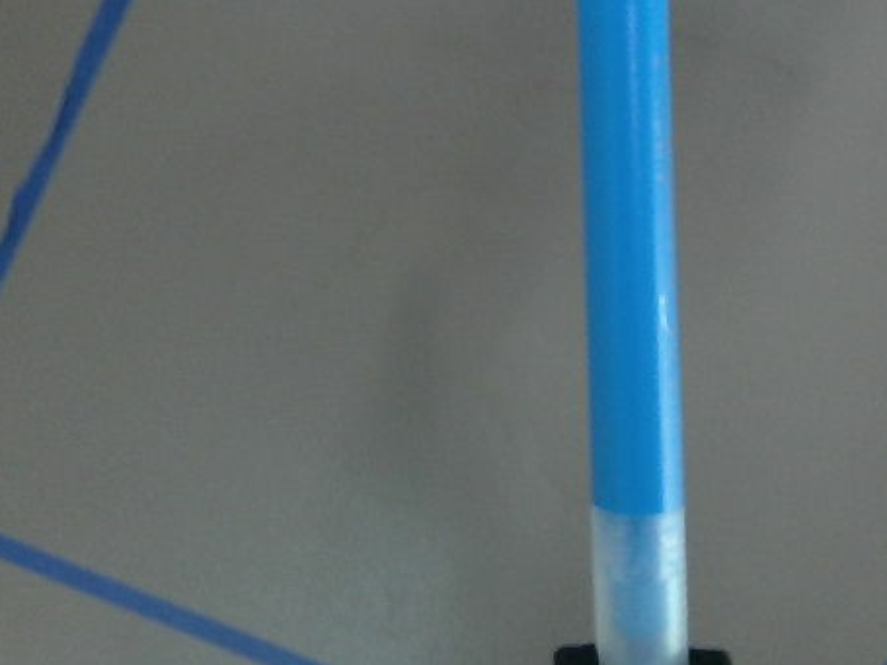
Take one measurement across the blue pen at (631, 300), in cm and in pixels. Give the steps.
Physical span: about 1.4 cm
Edges: (587, 302), (675, 299)
Span in the image = sqrt((675 - 587)^2 + (302 - 299)^2) = 88 px
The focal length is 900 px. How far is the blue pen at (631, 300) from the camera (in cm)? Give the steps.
Distance = focal length * physical span / span in the image = 900 * 1.4 / 88 = 14.3 cm
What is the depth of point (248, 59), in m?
0.348
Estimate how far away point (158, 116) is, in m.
0.349
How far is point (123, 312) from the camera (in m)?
0.355
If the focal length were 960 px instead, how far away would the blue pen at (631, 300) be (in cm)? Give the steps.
Distance = focal length * physical span / span in the image = 960 * 1.4 / 88 = 15.3 cm
